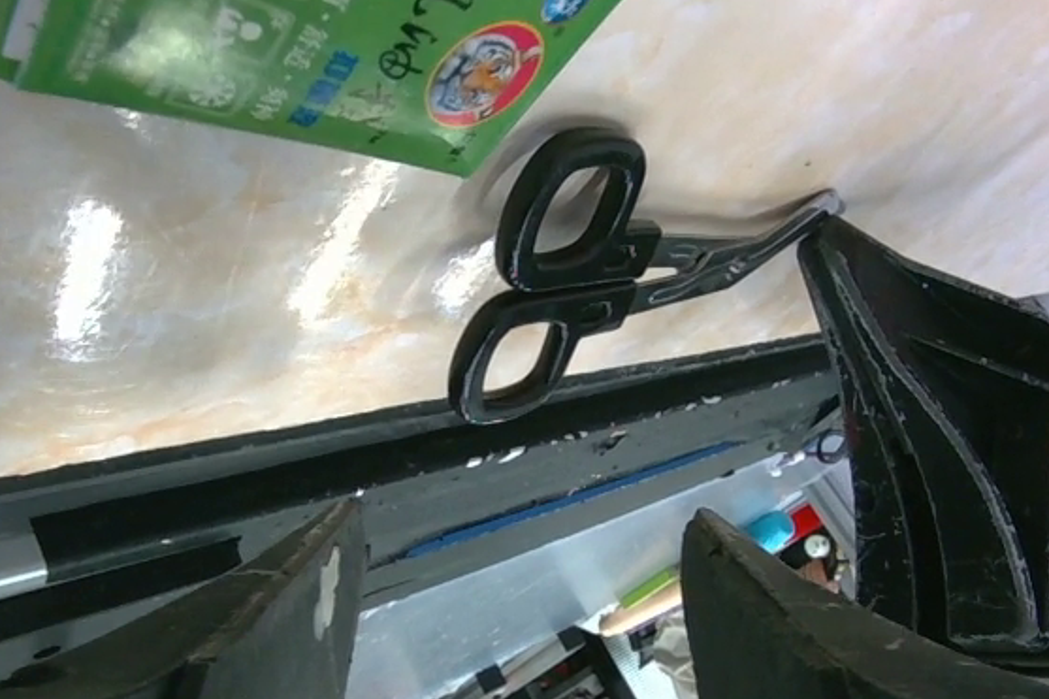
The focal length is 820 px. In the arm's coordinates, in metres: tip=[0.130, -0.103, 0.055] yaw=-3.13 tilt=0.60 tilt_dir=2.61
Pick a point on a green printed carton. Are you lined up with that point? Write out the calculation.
Green printed carton: pixel (307, 48)
Going straight down, the gripper lands at: (392, 322)
Gap right in the picture ≈ -0.006 m
Gap up in the picture ≈ 0.088 m
Picture right, in the arm's axes = (cos(yaw), sin(yaw)) = (cos(-3.13), sin(-3.13)) = (-1.000, -0.012)
Picture up, in the arm's axes = (-sin(yaw), cos(yaw)) = (0.012, -1.000)
Move = gap right * picture right + gap up * picture up = -0.006 * (-1.000, -0.012) + 0.088 * (0.012, -1.000) = (0.007, -0.088) m
New position = tip + move = (0.130, -0.103) + (0.007, -0.088) = (0.137, -0.191) m
Length of the move = sqrt(0.007^2 + (-0.088)^2) = 0.088 m
Lined up (within 0.02 m)? 0.088 >= 0.02, so no
